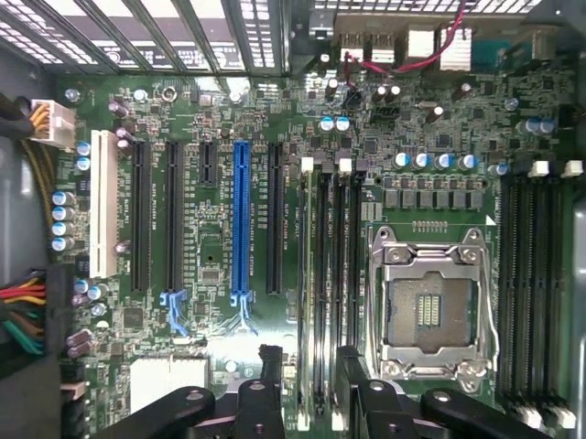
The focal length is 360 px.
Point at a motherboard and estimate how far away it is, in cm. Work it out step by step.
Position in the image: (320, 212)
Endpoints: (61, 260), (570, 247)
Size in pixels = √((570 − 61)² + (260 − 247)²) = 509 px
Real size ≈ 31.8 cm
Distance = focal length × real size / size in pixels = 360 × 31.8 / 509 = 22.5 cm
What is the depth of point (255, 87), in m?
0.22
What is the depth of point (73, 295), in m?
0.22
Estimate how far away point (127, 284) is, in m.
0.22
